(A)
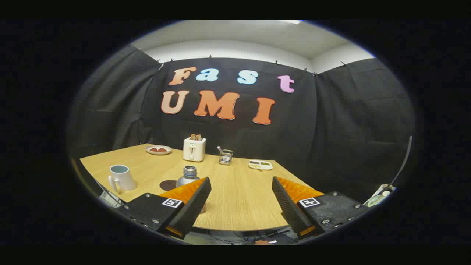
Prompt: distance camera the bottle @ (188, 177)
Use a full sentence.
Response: The depth at the bottle @ (188, 177) is 25.2 centimetres.

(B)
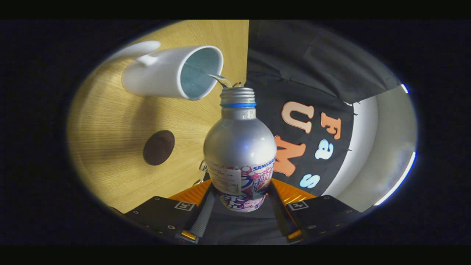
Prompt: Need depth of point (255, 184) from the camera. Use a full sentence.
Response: The distance from the camera to point (255, 184) is 10.1 centimetres.

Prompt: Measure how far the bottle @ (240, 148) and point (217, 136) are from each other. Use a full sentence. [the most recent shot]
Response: Between the bottle @ (240, 148) and point (217, 136), the distance is 2.1 centimetres.

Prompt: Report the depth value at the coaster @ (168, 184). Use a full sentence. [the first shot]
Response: The camera's distance to the coaster @ (168, 184) comes out to 36.0 centimetres.

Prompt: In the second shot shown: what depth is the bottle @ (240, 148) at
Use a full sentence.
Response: The bottle @ (240, 148) sits 8.6 centimetres from the camera.

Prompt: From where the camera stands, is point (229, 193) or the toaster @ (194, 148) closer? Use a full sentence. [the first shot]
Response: Comparing point (229, 193) with the toaster @ (194, 148), the nearer to the camera is point (229, 193).

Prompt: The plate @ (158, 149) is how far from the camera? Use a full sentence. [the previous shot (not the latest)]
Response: In camera coordinates, the plate @ (158, 149) has a depth of 74.2 centimetres.

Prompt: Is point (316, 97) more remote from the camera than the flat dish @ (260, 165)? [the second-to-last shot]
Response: Yes.

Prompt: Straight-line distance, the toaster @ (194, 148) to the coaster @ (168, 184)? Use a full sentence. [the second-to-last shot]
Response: Between the toaster @ (194, 148) and the coaster @ (168, 184), the distance is 37.0 centimetres.

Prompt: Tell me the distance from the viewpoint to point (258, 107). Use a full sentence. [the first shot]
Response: Point (258, 107) has a depth from the camera of 100.0 centimetres.

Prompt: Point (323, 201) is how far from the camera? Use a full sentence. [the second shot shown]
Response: The camera's distance to point (323, 201) comes out to 6.3 centimetres.

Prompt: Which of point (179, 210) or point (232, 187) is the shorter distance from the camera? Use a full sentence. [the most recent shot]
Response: In the depth comparison of point (179, 210) and point (232, 187), the closer one is point (179, 210).

